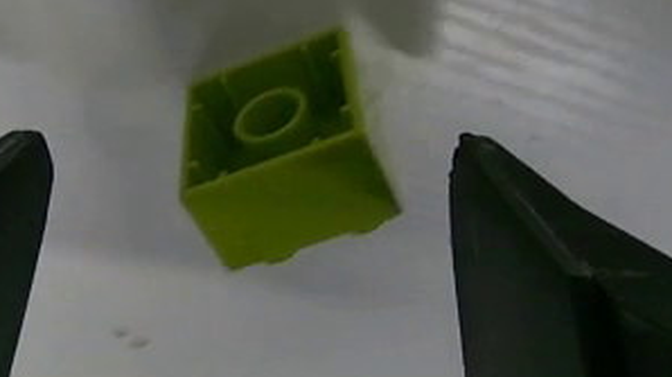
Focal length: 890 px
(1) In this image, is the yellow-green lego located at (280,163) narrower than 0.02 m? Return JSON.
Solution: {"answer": false}
